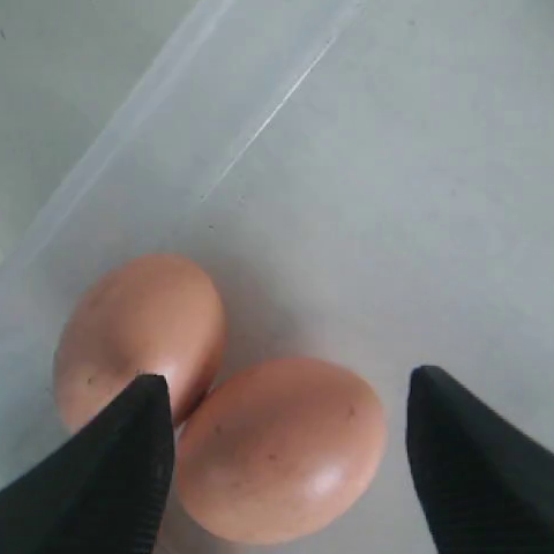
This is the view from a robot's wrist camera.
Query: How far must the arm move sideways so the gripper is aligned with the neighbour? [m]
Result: left by 0.036 metres
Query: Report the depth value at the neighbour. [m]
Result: 0.137 metres
